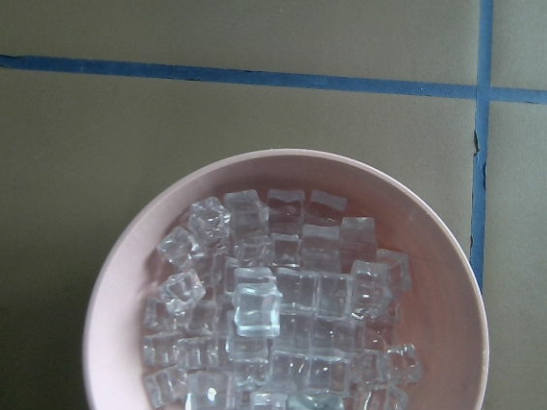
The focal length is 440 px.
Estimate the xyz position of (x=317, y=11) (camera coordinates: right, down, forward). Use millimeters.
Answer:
(34, -150, 341)

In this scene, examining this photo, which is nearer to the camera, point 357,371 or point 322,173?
point 322,173

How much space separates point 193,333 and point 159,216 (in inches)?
3.27

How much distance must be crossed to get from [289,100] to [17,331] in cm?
26.3

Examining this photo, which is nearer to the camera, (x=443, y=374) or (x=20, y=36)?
(x=443, y=374)

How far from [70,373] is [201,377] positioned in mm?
117

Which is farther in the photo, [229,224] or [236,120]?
[236,120]

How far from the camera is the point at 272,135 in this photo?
1.108ft

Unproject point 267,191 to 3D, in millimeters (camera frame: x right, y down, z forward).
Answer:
(-4, -8, 280)

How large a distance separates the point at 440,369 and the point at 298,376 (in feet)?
0.295

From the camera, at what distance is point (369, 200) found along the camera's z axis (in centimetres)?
27.5

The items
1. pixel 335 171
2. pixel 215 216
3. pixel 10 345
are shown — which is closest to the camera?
pixel 335 171

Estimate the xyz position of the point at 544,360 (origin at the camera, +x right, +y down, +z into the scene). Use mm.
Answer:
(212, 122, 344)

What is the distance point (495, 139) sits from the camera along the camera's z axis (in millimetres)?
345

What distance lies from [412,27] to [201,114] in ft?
0.584

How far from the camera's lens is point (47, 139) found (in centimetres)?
33.0

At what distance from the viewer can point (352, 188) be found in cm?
26.8

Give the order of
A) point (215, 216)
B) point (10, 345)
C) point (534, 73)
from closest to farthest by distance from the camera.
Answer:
1. point (215, 216)
2. point (10, 345)
3. point (534, 73)

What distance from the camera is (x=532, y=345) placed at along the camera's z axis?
343 millimetres

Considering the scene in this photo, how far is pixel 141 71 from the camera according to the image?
33.3cm

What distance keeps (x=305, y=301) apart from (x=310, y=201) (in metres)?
0.064

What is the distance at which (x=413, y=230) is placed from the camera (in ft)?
0.892

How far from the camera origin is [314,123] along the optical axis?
0.339 metres
